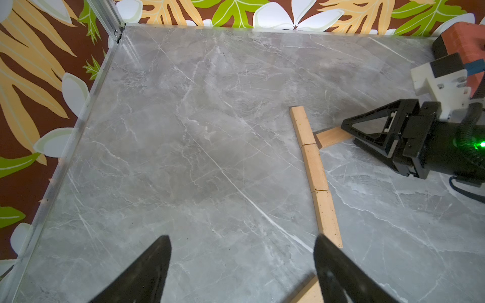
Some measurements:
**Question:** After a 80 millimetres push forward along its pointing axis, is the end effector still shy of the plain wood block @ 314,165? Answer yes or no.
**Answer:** Yes.

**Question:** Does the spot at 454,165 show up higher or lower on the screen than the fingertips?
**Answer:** Higher.

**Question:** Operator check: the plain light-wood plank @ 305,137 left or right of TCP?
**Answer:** right

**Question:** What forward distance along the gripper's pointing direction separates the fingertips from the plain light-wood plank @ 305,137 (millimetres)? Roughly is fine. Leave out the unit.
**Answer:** 217

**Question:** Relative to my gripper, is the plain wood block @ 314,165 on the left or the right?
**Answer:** right

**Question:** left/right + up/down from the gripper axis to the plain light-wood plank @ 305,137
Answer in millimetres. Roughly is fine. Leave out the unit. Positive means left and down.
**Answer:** [-115, 31]

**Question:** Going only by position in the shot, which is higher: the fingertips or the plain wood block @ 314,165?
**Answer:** The plain wood block @ 314,165.

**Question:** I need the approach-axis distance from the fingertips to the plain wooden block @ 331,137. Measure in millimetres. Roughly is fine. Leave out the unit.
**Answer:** 221

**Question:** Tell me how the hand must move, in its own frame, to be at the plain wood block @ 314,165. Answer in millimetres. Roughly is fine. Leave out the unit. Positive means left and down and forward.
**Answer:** [-121, 63, 179]

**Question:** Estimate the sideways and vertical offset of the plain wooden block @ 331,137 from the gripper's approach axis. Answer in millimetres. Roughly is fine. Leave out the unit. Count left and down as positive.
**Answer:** [-162, 32]

